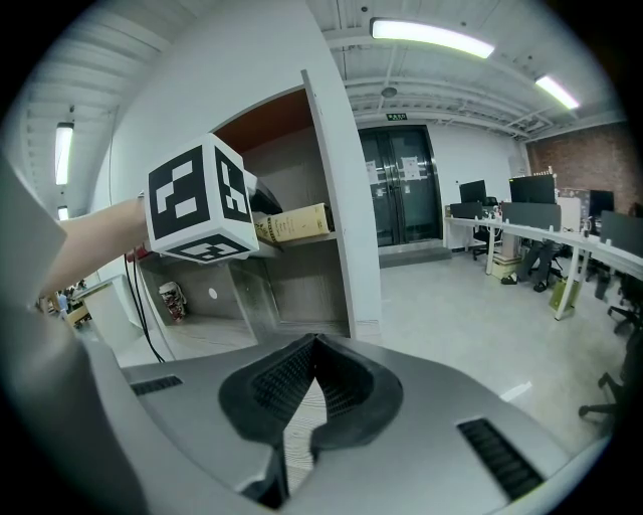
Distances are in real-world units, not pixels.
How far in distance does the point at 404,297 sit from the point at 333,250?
1.68 m

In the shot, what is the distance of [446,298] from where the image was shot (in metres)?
1.41

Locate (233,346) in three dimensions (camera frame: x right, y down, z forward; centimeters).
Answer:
(-26.1, 26.4, 37.2)

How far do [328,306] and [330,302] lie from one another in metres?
0.02

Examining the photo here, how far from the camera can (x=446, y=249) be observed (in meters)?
2.41

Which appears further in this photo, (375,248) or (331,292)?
(331,292)

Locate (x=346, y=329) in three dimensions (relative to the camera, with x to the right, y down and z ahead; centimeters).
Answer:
(6.7, 19.9, 39.2)

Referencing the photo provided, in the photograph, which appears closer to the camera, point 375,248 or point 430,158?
point 375,248

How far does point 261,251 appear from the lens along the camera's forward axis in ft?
0.64

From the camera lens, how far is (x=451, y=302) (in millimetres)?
1329

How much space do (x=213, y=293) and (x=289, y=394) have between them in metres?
0.61

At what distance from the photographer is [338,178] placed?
0.33 meters

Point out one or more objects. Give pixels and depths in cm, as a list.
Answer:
- book [290, 223]: 21.6 cm

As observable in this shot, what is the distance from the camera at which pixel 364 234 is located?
359 mm

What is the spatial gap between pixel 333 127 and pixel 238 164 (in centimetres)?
30.9

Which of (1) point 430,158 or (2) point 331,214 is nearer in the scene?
(2) point 331,214

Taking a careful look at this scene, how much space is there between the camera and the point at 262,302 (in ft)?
1.31

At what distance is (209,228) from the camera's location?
0.09m
